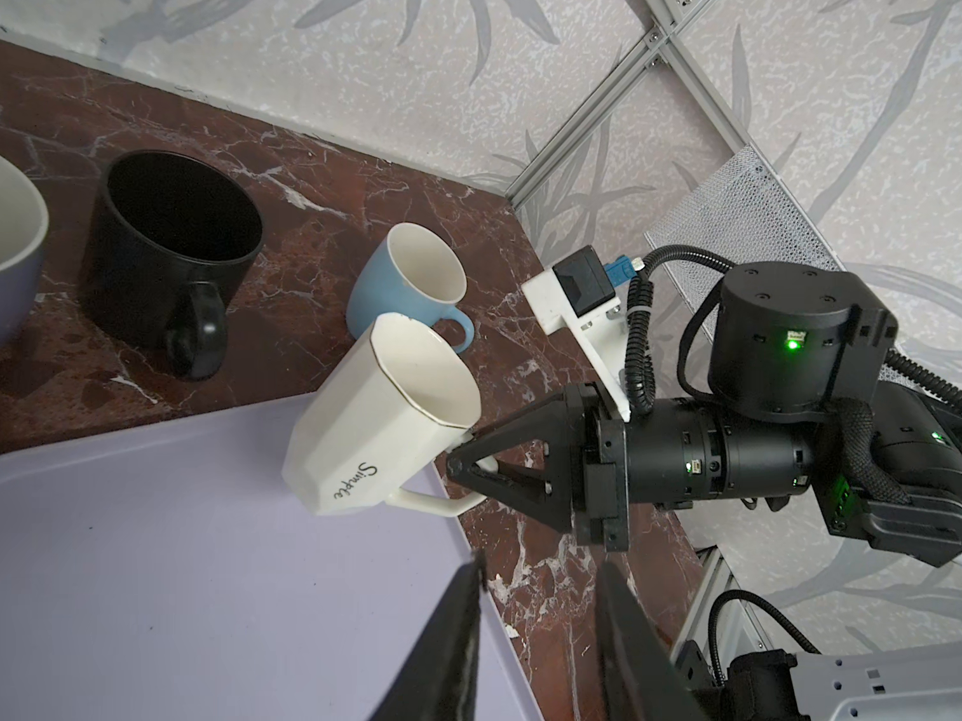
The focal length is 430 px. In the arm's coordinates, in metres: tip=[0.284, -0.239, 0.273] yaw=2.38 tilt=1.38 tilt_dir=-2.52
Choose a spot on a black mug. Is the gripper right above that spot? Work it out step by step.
Black mug: pixel (178, 229)
Spot straight below the gripper: below the picture
Offset right in the picture ≈ -0.153 m
Offset up in the picture ≈ 0.238 m
Picture right, in the arm's axes = (cos(yaw), sin(yaw)) = (cos(2.38), sin(2.38)) = (-0.724, 0.690)
Picture up, in the arm's axes = (-sin(yaw), cos(yaw)) = (-0.690, -0.724)
Move = offset right * picture right + offset up * picture up = -0.153 * (-0.724, 0.690) + 0.238 * (-0.690, -0.724) = (-0.053, -0.278) m
Goal = tip + move = (0.284, -0.239) + (-0.053, -0.278) = (0.231, -0.517) m
Distance to move = sqrt((-0.053)^2 + (-0.278)^2) = 0.283 m
Lined up (within 0.02 m)? 0.283 >= 0.02, so no
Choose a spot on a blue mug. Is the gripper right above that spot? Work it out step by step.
Blue mug: pixel (402, 285)
Spot straight below the gripper: below the picture
Offset right in the picture ≈ -0.009 m
Offset up in the picture ≈ 0.259 m
Picture right, in the arm's axes = (cos(yaw), sin(yaw)) = (cos(2.38), sin(2.38)) = (-0.724, 0.690)
Picture up, in the arm's axes = (-sin(yaw), cos(yaw)) = (-0.690, -0.724)
Move = offset right * picture right + offset up * picture up = -0.009 * (-0.724, 0.690) + 0.259 * (-0.690, -0.724) = (-0.172, -0.194) m
Goal = tip + move = (0.284, -0.239) + (-0.172, -0.194) = (0.112, -0.433) m
Distance to move = sqrt((-0.172)^2 + (-0.194)^2) = 0.259 m
Lined up (within 0.02 m)? 0.259 >= 0.02, so no
